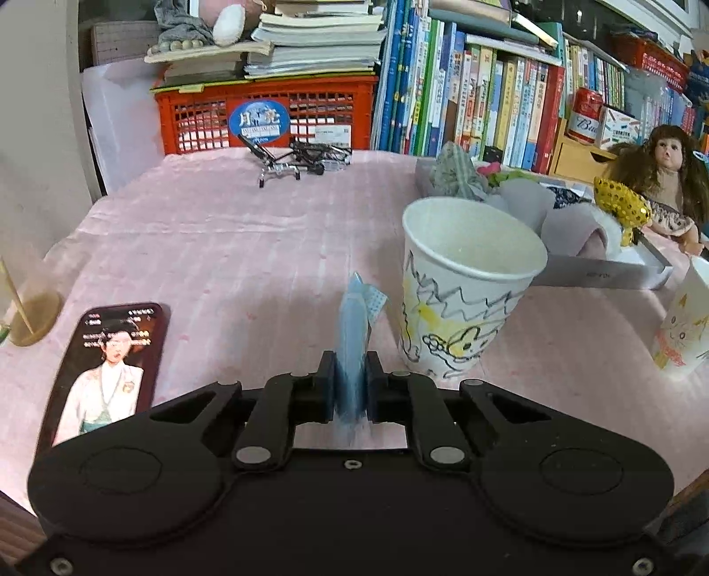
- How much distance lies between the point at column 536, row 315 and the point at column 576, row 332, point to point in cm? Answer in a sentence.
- A string stretched from the point at column 536, row 315 to the point at column 576, row 332 would measure 3.9 cm.
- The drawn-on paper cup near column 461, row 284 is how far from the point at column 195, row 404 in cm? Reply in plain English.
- Straight-line distance, the point at column 195, row 404 to the drawn-on paper cup near column 461, row 284: 11.2 cm.
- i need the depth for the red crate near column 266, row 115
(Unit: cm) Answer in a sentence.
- From the lens, the red crate near column 266, row 115 is about 49.0 cm away.
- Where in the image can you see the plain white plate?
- No plain white plate in view, so I can't say.
